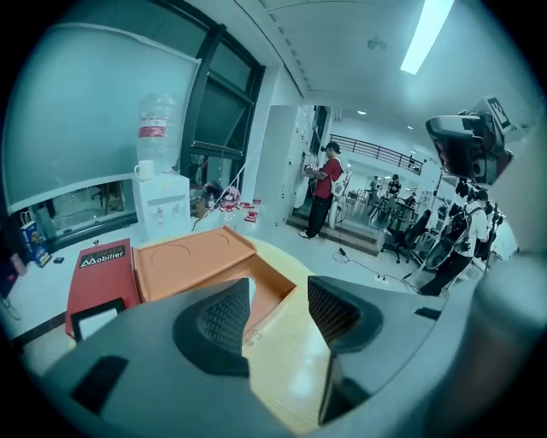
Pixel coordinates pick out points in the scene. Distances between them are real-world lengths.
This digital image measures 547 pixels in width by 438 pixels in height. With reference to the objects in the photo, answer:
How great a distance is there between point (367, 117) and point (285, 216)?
27.209ft

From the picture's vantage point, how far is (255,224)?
4.142 ft

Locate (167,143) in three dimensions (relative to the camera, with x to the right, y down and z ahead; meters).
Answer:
(-0.589, -0.402, 0.522)

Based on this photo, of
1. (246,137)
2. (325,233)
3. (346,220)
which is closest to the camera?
(246,137)

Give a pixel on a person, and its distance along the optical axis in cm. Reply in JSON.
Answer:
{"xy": [324, 184], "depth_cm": 176.9}

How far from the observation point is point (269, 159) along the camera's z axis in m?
1.667

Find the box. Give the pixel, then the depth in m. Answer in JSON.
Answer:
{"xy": [272, 287], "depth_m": 0.281}

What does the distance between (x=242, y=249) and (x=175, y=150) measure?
0.760 meters

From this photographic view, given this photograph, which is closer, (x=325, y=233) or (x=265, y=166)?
(x=265, y=166)

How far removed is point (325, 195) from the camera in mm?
1813

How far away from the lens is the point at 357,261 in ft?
5.544

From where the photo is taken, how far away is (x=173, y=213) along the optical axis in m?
0.679

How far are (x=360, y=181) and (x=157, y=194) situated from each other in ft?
29.791

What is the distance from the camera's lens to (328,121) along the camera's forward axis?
5842mm

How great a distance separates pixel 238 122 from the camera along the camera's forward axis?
5.328 feet

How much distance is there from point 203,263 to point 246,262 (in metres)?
0.106

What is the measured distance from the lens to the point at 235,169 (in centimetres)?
189.6

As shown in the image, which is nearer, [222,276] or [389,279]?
[222,276]

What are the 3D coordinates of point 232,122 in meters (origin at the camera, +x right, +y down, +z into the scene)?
(-0.615, -1.365, 1.574)
